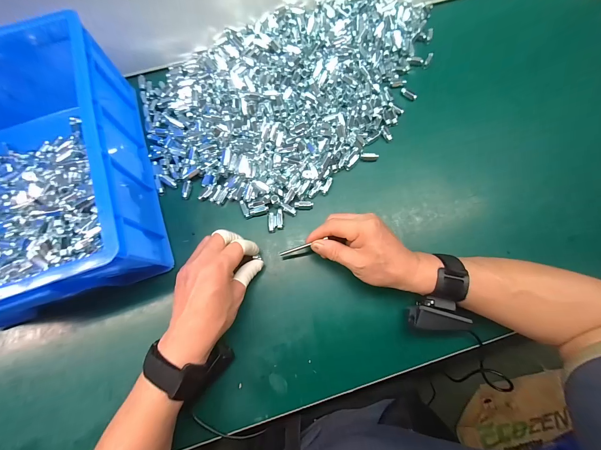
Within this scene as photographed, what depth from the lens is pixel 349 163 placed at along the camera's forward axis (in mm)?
400

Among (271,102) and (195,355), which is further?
(271,102)

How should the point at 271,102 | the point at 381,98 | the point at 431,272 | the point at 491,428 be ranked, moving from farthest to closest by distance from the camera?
the point at 491,428
the point at 381,98
the point at 271,102
the point at 431,272

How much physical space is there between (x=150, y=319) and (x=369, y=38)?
54.2cm

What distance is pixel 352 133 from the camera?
1.333 ft

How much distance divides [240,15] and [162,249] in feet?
1.269

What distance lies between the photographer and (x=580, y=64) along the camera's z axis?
50.1 cm

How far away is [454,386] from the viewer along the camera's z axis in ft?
3.154

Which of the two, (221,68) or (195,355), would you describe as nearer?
(195,355)

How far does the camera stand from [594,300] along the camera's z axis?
0.272 m

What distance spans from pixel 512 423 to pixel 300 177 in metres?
1.279

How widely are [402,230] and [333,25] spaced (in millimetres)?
339

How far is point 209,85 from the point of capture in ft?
1.308

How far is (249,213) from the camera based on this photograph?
38.0cm

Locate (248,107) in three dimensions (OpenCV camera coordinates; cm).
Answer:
(-7.6, -17.4, 38.4)

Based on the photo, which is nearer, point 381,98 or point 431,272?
point 431,272

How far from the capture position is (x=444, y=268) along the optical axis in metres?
0.305

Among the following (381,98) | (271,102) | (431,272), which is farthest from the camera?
(381,98)

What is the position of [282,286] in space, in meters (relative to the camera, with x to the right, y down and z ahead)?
(-0.026, 0.086, 0.361)

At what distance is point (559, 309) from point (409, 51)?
43.9 centimetres

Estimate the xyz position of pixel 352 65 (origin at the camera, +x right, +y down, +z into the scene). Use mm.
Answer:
(84, -256, 416)

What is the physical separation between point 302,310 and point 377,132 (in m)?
0.295

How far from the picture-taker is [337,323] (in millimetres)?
349
